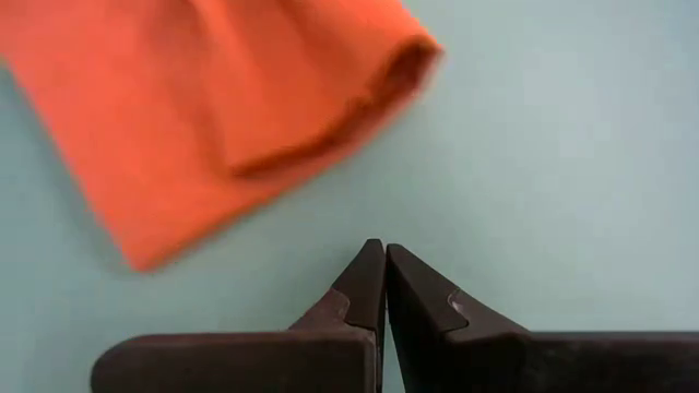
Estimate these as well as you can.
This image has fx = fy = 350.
Operator: i need the depth for point column 532, row 55
Robot: 16cm
Operator: Please tell me the depth of point column 452, row 93 as seen from the camera.
Robot: 14cm
Operator: How far is it from point column 534, row 27 over to point column 452, row 93?
Robot: 6cm
